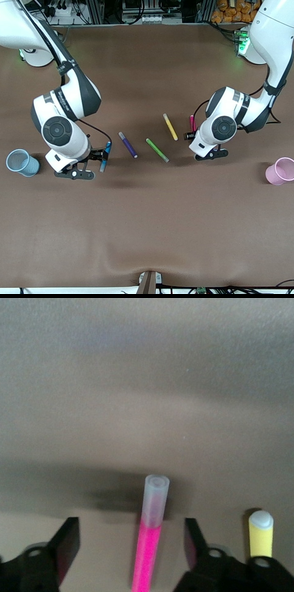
Operator: State the distance between the gripper fingertips and the marker located at (148, 556).
Options: 2.8 cm | 1.6 cm | 0.6 cm | 1.0 cm
Robot: 2.8 cm
